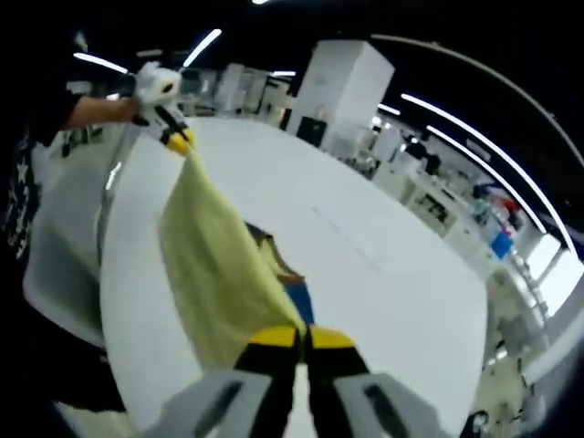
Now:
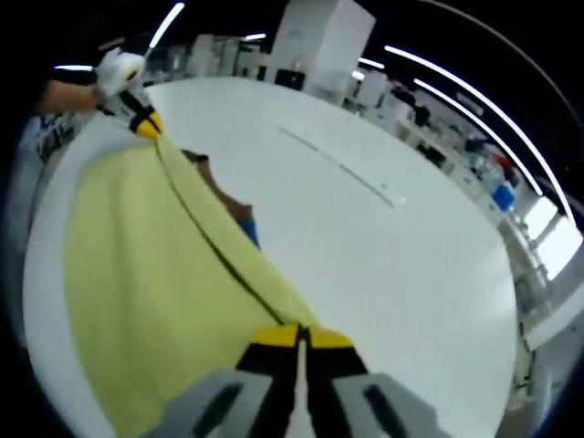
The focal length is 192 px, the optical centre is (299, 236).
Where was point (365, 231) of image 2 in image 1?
[362, 289]
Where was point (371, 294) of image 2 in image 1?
[361, 322]
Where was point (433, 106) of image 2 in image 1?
[444, 153]
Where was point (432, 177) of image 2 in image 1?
[424, 241]
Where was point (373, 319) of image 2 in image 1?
[361, 334]
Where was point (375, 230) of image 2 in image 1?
[368, 289]
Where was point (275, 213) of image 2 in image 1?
[316, 278]
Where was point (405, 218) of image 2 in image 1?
[390, 280]
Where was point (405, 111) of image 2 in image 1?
[415, 166]
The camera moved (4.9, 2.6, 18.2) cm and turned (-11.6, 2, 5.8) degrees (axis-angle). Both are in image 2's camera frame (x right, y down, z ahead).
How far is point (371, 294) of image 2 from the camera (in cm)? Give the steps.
In image 1: (361, 322)
Lens distortion: too large to triangulate
Depth by eye: about 16.1 cm
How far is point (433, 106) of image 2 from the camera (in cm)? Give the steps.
In image 1: (444, 153)
Lens distortion: too large to triangulate
Depth by eye: about 384.6 cm
